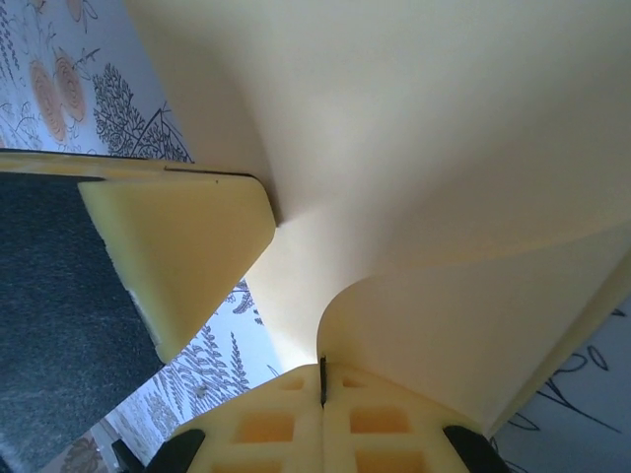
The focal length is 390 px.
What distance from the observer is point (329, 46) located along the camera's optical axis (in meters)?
0.069

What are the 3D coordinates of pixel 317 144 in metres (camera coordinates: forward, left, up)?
(0.078, 0.000, 0.019)

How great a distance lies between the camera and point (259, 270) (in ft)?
0.358

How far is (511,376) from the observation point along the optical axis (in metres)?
0.066

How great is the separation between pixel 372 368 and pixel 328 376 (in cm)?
1.3

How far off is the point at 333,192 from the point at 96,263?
45 millimetres

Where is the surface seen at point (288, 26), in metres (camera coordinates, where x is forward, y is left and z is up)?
(0.073, 0.006, 0.040)

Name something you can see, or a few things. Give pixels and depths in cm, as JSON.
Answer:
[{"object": "sheet", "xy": [414, 128], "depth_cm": 6.3}]

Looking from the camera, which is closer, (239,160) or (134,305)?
(134,305)

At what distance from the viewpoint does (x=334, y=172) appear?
0.255ft

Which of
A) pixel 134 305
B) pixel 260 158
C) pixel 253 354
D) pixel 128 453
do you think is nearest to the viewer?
pixel 134 305

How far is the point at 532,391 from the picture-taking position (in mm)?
64

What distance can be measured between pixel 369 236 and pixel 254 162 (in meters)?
0.036

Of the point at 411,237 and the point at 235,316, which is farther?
the point at 235,316

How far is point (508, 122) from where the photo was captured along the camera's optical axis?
53mm

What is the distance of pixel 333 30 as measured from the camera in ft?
0.219

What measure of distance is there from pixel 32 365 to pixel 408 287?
66mm

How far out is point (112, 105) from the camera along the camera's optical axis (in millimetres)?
140
